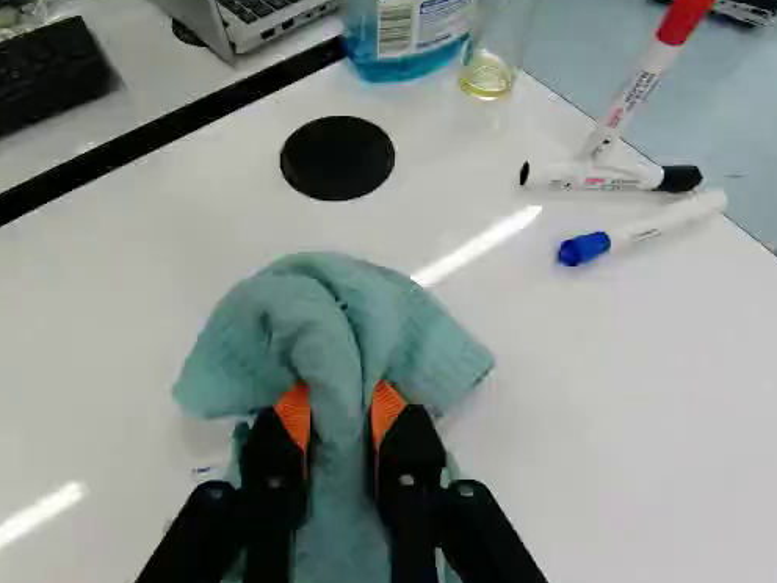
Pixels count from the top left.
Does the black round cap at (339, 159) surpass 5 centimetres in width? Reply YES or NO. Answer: YES
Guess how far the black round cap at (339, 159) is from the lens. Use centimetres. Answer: approximately 28.9 centimetres
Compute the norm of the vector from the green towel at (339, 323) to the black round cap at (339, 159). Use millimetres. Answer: approximately 200 millimetres
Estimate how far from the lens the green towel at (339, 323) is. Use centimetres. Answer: approximately 13.8 centimetres
